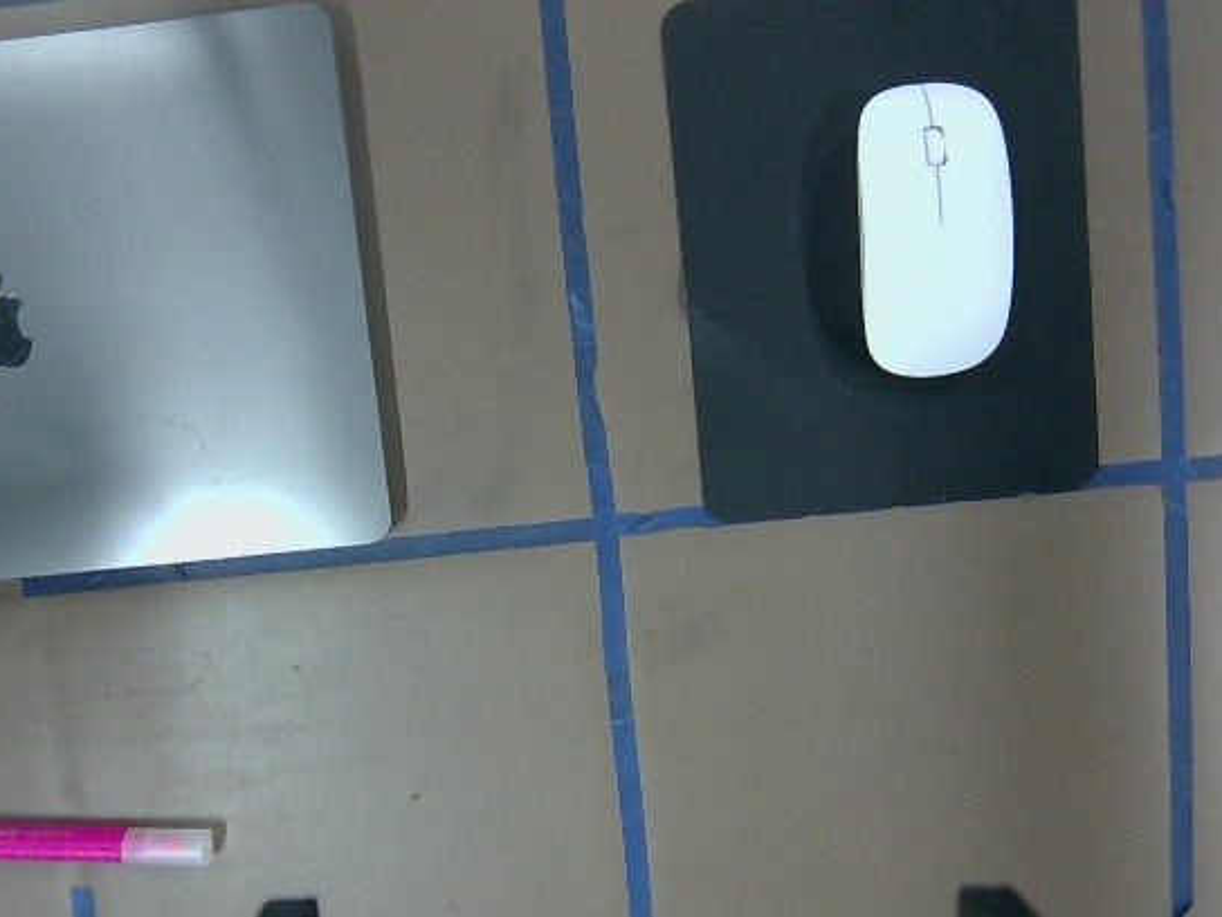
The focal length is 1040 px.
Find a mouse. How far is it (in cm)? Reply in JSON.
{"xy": [933, 156], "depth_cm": 39.9}
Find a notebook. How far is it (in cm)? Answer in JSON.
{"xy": [104, 342], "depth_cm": 42.6}
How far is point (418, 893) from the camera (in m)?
0.463
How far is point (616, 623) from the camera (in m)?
0.446
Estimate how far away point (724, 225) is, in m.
0.424
